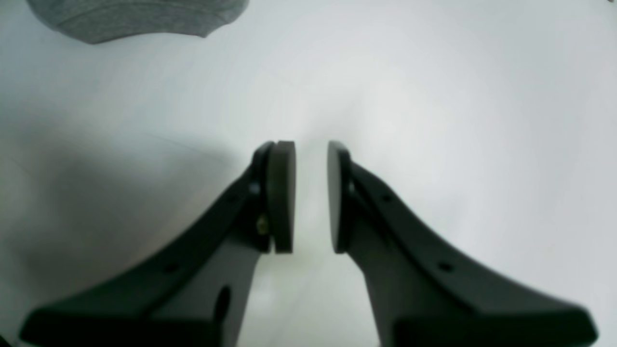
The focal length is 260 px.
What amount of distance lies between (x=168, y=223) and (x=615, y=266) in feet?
1.181

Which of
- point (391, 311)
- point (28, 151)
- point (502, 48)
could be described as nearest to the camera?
point (391, 311)

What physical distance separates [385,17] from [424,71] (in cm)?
6.3

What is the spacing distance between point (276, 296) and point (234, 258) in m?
0.118

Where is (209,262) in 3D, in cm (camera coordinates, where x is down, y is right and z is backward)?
(2.0, -2.3, -6.1)

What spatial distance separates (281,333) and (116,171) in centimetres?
15.8

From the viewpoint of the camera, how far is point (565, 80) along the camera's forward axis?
0.257 meters

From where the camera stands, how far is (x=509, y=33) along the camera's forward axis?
0.858ft

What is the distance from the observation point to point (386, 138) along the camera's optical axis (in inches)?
8.53

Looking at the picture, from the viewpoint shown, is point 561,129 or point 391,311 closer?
point 391,311

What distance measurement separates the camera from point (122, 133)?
0.190 m

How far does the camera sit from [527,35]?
0.264m

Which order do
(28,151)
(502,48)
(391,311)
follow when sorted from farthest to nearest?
(502,48)
(28,151)
(391,311)

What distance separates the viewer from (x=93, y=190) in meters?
0.179

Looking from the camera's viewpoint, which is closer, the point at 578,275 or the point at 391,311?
the point at 391,311

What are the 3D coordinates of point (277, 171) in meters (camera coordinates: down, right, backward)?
(-0.001, -0.011, -0.090)

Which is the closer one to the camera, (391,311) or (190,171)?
(391,311)

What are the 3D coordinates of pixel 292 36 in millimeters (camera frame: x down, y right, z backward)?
(-118, -14, -227)

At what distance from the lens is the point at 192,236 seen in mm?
68

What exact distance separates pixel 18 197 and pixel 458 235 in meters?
0.312

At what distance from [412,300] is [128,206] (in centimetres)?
18.9

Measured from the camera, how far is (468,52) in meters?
0.248

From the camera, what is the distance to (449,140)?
0.224m
